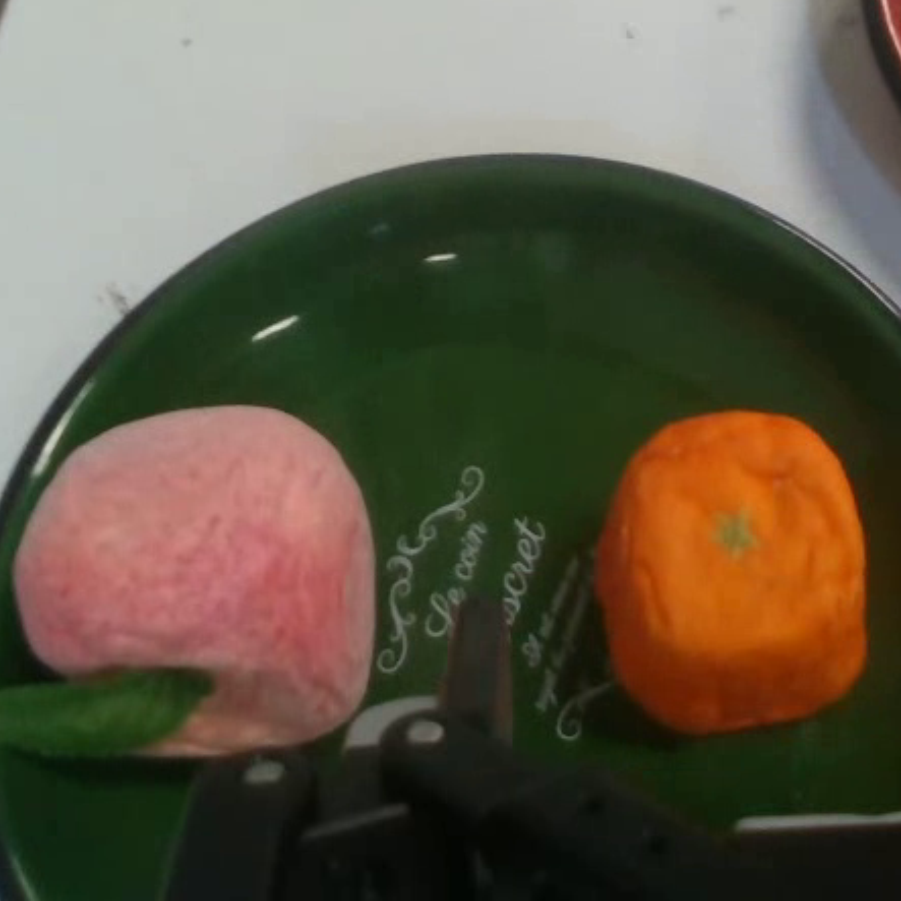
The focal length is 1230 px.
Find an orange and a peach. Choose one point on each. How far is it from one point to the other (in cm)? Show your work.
Orange: pixel (733, 568), depth: about 24.0 cm
Peach: pixel (200, 572), depth: about 23.2 cm
Offset in the image plane: about 10.1 cm
Depth offset = 24.0 - 23.2 = 0.8 cm
Straight-line distance = sqrt(offset in the image plane^2 + depth offset^2) = sqrt(10.1^2 + 0.8^2) = 10.1 cm
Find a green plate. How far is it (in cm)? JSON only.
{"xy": [505, 271], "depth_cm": 31.3}
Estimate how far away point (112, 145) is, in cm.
34.8
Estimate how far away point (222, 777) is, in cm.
11.8
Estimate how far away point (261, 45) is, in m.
0.36
